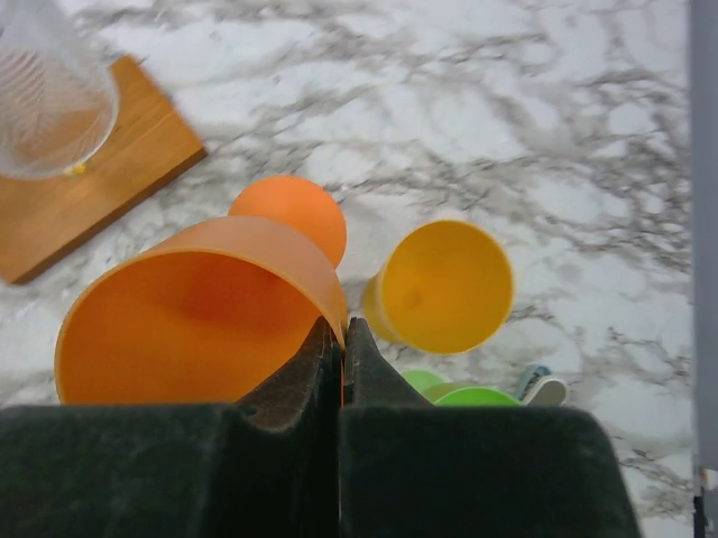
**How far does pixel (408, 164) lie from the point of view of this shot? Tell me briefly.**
0.450 m.

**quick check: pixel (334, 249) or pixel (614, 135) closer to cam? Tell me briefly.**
Pixel (334, 249) is nearer.

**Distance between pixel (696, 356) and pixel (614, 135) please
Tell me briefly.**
The distance is about 0.251 m.

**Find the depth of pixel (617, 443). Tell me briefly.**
About 0.428 m from the camera.

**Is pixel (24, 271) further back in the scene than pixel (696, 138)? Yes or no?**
No.

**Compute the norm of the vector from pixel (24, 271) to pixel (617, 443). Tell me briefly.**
Close to 0.578 m.

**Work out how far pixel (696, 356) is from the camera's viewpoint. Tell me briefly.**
Roughly 0.454 m from the viewpoint.

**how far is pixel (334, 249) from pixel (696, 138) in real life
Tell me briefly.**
It's about 0.469 m.

